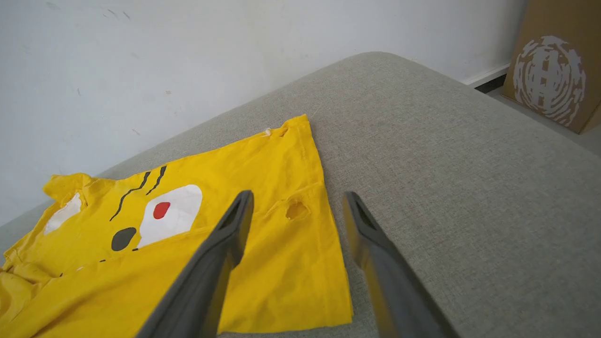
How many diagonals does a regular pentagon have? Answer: Five
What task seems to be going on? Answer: Handling or folding cloth
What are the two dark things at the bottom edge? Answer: They are the fingers of a gripper.
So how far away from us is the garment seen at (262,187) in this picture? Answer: 24.6 cm.
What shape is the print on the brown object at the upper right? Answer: Roughly circular
